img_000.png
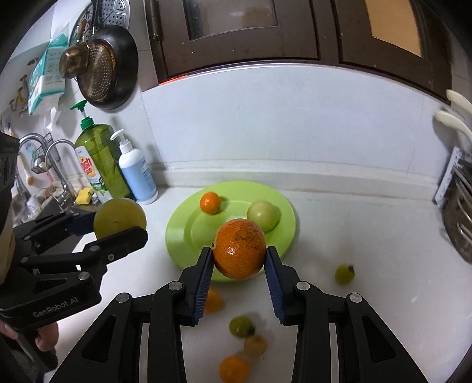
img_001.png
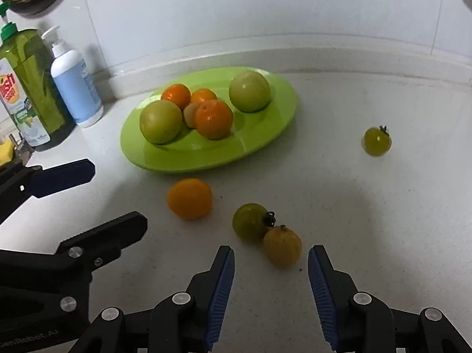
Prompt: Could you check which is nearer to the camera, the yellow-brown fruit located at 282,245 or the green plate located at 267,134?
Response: yellow-brown fruit

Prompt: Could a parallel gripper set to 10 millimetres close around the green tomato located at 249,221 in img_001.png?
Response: no

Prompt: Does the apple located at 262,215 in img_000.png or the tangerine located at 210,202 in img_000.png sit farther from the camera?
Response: tangerine

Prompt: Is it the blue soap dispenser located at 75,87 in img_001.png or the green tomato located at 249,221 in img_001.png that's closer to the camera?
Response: green tomato

